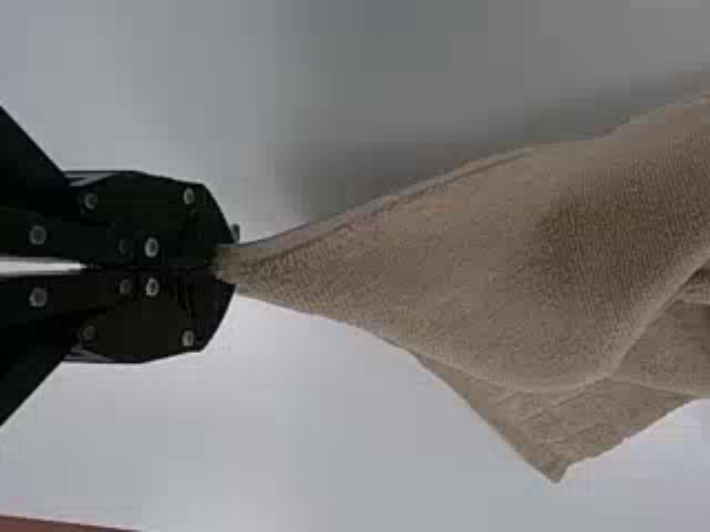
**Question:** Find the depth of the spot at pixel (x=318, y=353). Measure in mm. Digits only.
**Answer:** 317

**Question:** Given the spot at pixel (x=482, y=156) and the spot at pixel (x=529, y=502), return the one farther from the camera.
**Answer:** spot at pixel (x=529, y=502)

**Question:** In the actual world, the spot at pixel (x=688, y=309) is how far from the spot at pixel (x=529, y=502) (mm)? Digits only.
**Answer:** 208

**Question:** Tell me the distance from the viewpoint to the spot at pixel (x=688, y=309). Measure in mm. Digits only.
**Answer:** 259

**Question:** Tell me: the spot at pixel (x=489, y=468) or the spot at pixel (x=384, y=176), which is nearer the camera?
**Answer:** spot at pixel (x=384, y=176)

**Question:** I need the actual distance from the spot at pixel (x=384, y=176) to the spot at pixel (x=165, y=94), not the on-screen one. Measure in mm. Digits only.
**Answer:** 112

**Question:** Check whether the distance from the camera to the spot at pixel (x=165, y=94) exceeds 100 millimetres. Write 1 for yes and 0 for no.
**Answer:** 1

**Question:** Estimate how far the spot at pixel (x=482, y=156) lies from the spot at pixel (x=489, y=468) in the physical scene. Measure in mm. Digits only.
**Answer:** 247

